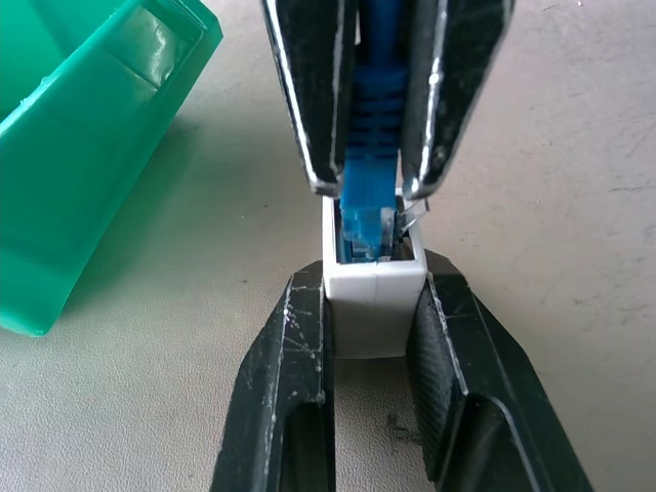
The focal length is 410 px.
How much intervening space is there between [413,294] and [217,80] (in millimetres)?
141

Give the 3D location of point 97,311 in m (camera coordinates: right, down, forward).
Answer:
(-0.061, 0.017, 0.106)

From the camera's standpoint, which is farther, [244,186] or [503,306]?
[244,186]

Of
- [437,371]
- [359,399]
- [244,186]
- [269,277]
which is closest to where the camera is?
[437,371]

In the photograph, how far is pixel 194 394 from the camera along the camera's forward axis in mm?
91

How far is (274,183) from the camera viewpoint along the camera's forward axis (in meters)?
0.129

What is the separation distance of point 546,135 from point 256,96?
0.108 metres

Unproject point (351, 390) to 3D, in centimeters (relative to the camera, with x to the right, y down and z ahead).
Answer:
(0.5, 3.0, 8.5)

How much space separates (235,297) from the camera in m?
0.105

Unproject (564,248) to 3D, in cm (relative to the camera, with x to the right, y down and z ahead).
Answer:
(6.3, 0.0, 10.7)

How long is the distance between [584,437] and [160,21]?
0.155 meters

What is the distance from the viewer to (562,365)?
88mm

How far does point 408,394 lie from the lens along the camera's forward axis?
83 mm

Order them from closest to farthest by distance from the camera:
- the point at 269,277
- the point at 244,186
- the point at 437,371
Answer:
the point at 437,371
the point at 269,277
the point at 244,186

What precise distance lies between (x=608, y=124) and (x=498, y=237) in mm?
66

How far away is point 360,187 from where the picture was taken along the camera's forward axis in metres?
0.062

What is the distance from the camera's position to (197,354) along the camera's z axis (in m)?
0.096

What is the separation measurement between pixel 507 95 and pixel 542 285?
0.271 feet

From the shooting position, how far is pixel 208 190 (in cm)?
13.0

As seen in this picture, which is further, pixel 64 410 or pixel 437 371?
pixel 64 410

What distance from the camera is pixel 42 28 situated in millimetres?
138

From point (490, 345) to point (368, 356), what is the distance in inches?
1.15
